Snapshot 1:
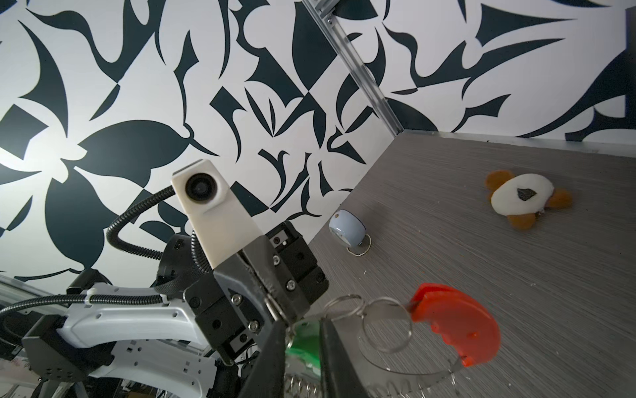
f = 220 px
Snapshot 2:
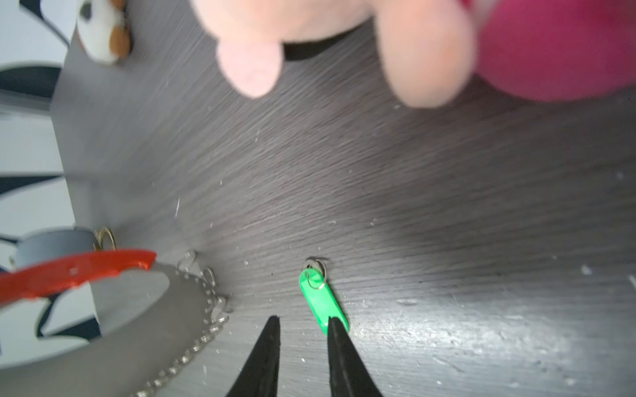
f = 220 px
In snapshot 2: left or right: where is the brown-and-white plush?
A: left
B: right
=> A
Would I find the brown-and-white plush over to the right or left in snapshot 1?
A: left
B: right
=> B
